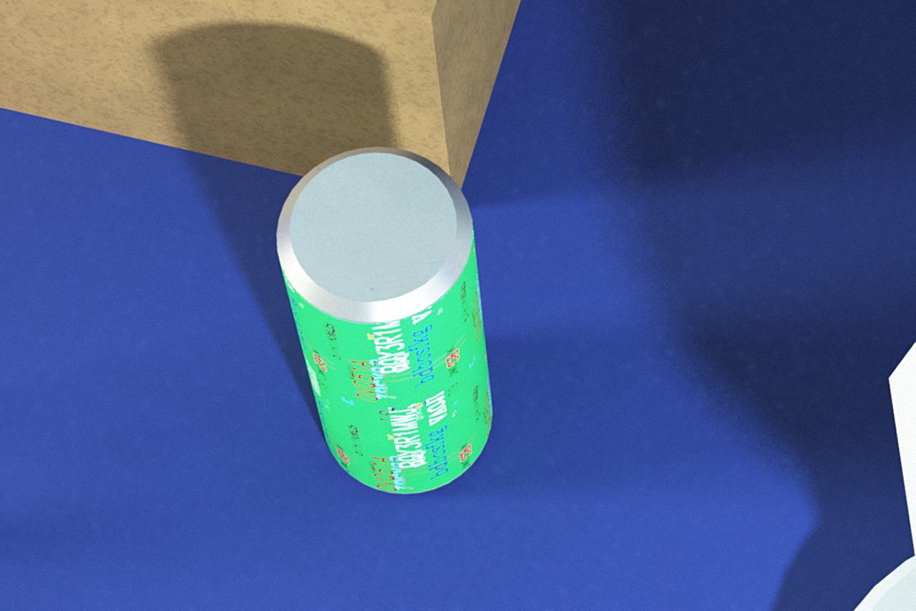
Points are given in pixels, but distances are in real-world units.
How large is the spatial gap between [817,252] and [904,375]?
0.22 meters

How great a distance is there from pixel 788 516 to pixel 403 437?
0.12 m

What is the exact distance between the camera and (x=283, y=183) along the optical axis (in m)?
0.87

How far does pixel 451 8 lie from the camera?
782 millimetres

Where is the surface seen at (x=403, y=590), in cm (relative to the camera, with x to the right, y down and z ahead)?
(-1.7, 8.7, 81.0)

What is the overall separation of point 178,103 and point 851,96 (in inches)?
8.67

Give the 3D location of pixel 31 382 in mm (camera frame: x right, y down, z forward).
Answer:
(-136, 24, 847)

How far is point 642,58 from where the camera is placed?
34.86 inches

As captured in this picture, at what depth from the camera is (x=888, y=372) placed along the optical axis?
0.83 metres

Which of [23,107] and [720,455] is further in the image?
[23,107]

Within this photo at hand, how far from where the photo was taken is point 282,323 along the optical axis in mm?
851

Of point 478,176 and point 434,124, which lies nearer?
point 434,124

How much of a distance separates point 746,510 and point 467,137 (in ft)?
0.50

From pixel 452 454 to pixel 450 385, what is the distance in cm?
4.8

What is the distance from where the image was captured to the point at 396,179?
719 mm

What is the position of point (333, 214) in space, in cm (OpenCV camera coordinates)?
(-3.3, -2.5, 71.5)

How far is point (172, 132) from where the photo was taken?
871 millimetres

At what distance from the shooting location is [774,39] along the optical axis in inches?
34.87

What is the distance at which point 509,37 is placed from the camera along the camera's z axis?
35.10 inches

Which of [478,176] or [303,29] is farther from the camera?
[478,176]
